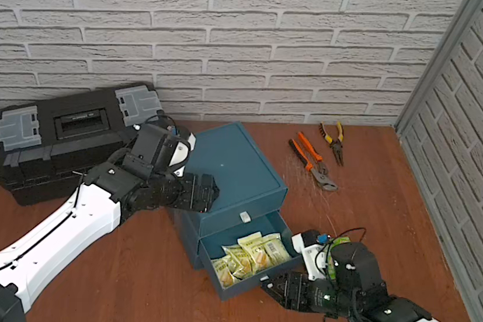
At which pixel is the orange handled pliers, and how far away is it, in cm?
(313, 162), 114.5 cm
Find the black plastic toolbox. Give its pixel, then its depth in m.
(42, 150), 0.938 m
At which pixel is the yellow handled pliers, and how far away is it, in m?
(337, 144), 1.185 m
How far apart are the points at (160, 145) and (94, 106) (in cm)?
44.2
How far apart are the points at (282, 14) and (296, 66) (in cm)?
16.1
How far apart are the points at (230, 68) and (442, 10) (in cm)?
50.9
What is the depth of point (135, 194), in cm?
58.8
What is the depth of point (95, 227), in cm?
54.3
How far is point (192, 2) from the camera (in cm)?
98.1
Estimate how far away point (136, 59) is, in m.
1.107
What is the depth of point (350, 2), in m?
0.979
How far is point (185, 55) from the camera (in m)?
1.092
